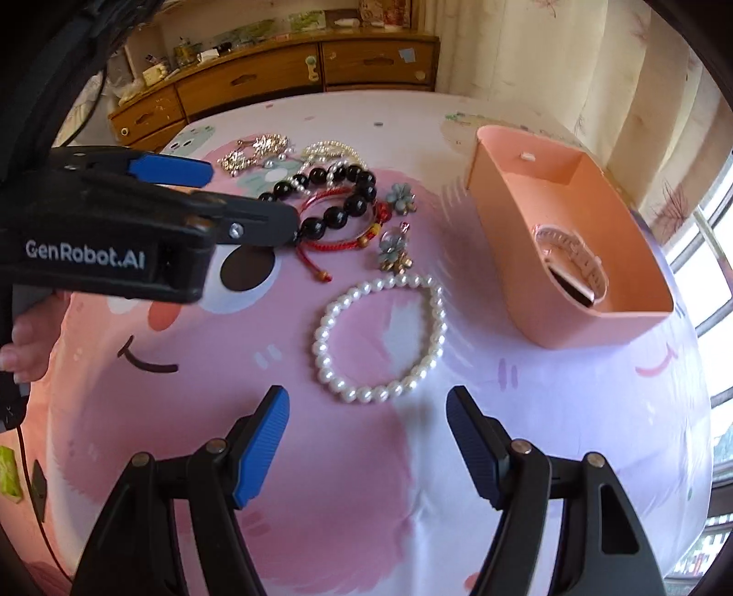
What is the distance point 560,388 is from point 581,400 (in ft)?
0.059

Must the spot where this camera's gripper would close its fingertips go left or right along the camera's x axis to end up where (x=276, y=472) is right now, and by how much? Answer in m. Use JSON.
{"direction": "left", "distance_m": 0.046}

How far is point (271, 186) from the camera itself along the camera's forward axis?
0.212 m

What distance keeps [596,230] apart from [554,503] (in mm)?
220

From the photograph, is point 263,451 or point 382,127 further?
point 382,127

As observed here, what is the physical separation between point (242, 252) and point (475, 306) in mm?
157

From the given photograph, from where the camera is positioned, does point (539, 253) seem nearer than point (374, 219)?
Yes

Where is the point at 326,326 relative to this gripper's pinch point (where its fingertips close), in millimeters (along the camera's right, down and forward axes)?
(-23, -31, 20)

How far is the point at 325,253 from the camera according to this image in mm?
175

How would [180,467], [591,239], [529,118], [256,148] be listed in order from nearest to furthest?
[180,467] → [591,239] → [256,148] → [529,118]

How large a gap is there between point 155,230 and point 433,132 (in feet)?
0.978

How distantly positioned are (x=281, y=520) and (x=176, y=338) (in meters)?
0.126

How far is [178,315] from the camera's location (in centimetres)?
15.8

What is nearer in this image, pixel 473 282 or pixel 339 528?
pixel 339 528

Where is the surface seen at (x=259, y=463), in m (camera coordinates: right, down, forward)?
(-0.036, 0.049, 0.079)

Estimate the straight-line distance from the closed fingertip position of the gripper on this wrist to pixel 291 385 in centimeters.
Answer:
4.1

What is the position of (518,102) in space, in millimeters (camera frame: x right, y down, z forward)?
(265, -374, 329)

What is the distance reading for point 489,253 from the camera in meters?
0.173

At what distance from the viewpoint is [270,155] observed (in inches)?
9.34

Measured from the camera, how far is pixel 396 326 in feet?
0.494

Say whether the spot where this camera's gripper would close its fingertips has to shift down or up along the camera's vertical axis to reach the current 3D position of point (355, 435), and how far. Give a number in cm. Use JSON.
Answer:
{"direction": "down", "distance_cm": 2.1}

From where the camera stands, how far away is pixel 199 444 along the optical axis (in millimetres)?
121

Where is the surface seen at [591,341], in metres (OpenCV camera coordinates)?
(0.135, 0.015, 0.128)

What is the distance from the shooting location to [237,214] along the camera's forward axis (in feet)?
0.281

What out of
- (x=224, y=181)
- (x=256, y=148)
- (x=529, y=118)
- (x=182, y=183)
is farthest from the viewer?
(x=529, y=118)

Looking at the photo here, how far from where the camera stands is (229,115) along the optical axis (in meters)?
0.318

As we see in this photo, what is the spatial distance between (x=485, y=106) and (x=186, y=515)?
559mm
